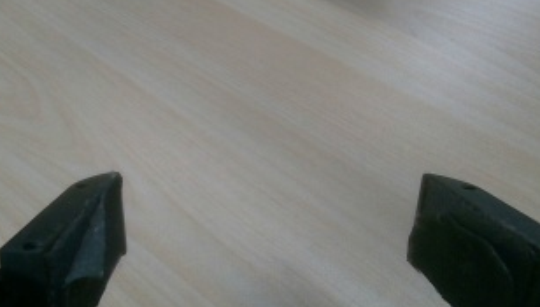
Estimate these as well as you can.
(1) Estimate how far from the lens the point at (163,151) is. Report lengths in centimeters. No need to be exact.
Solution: about 17 centimetres
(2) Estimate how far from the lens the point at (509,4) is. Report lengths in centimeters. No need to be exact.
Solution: about 25 centimetres
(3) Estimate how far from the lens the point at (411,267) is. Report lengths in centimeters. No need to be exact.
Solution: about 15 centimetres
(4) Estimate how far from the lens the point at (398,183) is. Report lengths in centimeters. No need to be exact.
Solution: about 17 centimetres
